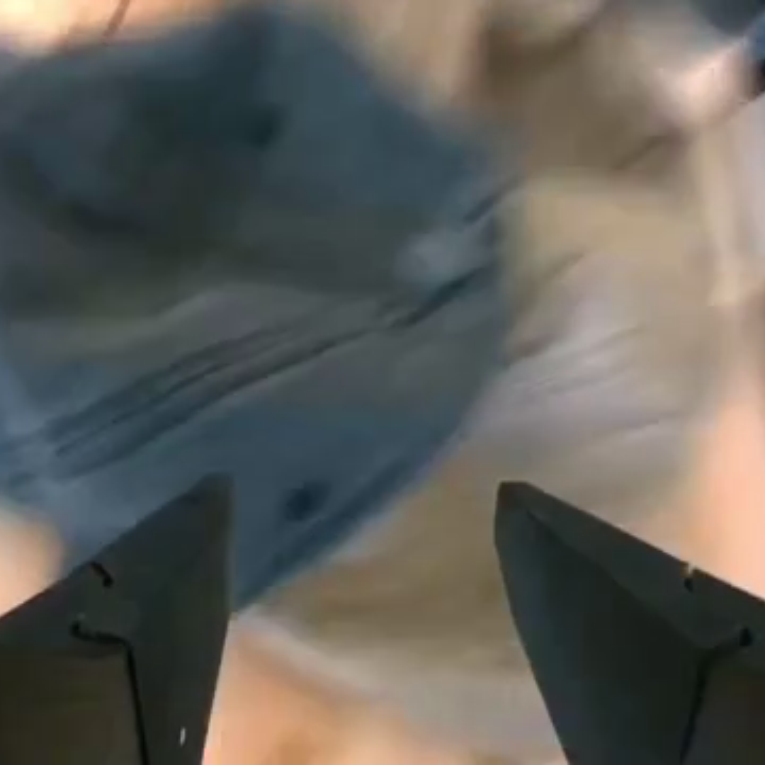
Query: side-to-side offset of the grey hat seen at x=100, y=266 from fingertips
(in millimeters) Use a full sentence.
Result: The off-center distance of the grey hat seen at x=100, y=266 from the gripper centerline is 81 mm left.
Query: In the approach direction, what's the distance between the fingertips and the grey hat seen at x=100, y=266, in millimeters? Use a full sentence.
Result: Only counting the approach direction, the grey hat seen at x=100, y=266 is forward of the fingertip plane by 131 mm.
